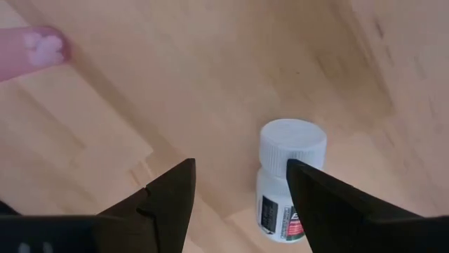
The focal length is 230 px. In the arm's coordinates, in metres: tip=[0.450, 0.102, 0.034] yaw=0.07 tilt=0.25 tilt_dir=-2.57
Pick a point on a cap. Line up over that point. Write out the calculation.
Cap: pixel (291, 144)
Spot straight below the gripper: (252, 131)
Offset right in the picture ≈ 0.021 m
Offset up in the picture ≈ 0.010 m, after correcting for the viewing angle (in raw pixels, the point is below the landing spot)
Picture right, in the arm's axes = (cos(yaw), sin(yaw)) = (cos(0.07), sin(0.07)) = (0.998, 0.070)
Picture up, in the arm's axes = (-sin(yaw), cos(yaw)) = (-0.070, 0.998)
Move = offset right · picture right + offset up · picture up = 0.021 · (0.998, 0.070) + 0.010 · (-0.070, 0.998) = (0.020, 0.011) m
Goal = tip + move = (0.450, 0.102) + (0.020, 0.011) = (0.470, 0.113) m
Length of the move = √(0.020² + 0.011²) = 0.023 m
Lined up before moving (within 0.02 m)? 0.023 ≥ 0.02, so no
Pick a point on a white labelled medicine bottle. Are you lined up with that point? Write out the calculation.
White labelled medicine bottle: pixel (284, 184)
Spot straight below the gripper: (252, 131)
Offset right in the picture ≈ 0.020 m
Offset up in the picture ≈ -0.011 m
Picture right, in the arm's axes = (cos(yaw), sin(yaw)) = (cos(0.07), sin(0.07)) = (0.998, 0.070)
Picture up, in the arm's axes = (-sin(yaw), cos(yaw)) = (-0.070, 0.998)
Move = offset right · picture right + offset up · picture up = 0.020 · (0.998, 0.070) + (-0.011) · (-0.070, 0.998) = (0.021, -0.010) m
Goal = tip + move = (0.450, 0.102) + (0.021, -0.010) = (0.471, 0.092) m
Length of the move = √(0.021² + (-0.010)²) = 0.023 m
Lined up (within 0.02 m)? 0.023 ≥ 0.02, so no
